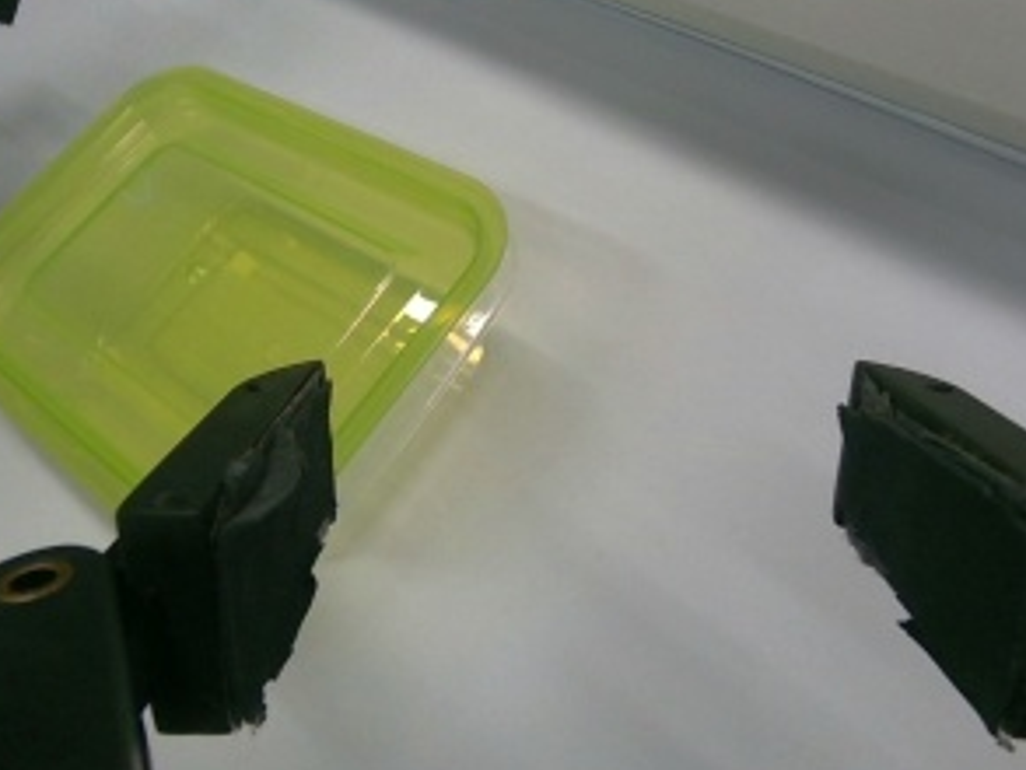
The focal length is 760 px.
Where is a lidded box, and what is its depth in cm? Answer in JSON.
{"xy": [215, 281], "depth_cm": 25.8}
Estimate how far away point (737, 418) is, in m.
0.198
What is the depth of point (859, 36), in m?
0.228
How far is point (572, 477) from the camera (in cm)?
20.0
